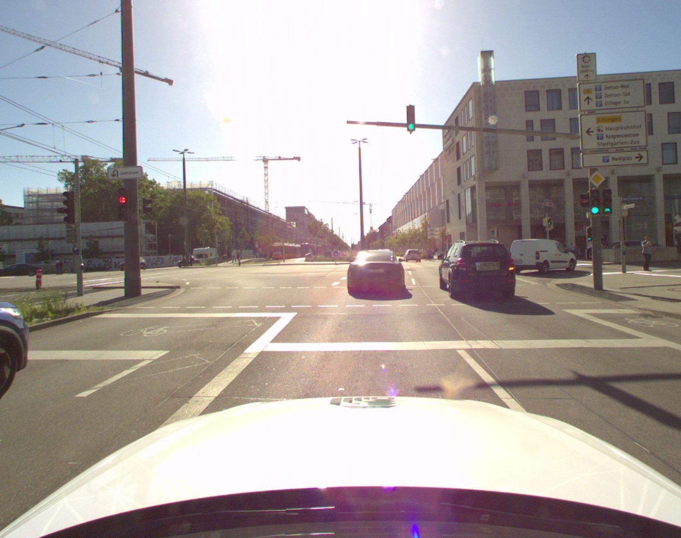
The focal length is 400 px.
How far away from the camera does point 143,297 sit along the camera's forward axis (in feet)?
43.2

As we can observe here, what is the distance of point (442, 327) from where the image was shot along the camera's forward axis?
7506mm

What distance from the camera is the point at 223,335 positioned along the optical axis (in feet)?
24.0

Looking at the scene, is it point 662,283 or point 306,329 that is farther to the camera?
point 662,283

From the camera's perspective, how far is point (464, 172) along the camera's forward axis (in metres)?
51.4

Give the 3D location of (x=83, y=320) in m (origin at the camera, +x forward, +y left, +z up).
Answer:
(9.15, 5.69, -1.12)

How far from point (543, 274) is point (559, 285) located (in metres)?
5.33

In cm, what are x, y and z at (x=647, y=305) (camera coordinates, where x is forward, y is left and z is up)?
(915, -731, -85)

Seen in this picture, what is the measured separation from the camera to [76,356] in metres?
6.14

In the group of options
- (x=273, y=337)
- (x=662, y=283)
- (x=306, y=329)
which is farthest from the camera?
(x=662, y=283)

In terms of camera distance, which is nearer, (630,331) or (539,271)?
(630,331)

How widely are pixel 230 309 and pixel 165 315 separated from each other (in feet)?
4.90

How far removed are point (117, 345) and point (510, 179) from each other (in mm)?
46598

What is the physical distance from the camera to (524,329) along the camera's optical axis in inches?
282

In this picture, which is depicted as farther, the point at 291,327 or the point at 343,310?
the point at 343,310

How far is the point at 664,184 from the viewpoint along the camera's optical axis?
43.6 meters

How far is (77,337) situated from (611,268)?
24.4 m

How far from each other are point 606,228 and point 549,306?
164 ft

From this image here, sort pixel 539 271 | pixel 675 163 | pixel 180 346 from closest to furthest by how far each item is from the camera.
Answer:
pixel 180 346
pixel 539 271
pixel 675 163

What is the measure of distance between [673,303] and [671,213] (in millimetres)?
53711

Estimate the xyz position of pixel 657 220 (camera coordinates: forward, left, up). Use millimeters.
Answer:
(44286, -36953, 5577)

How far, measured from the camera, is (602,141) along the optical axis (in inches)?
482

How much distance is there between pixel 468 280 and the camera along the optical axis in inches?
424
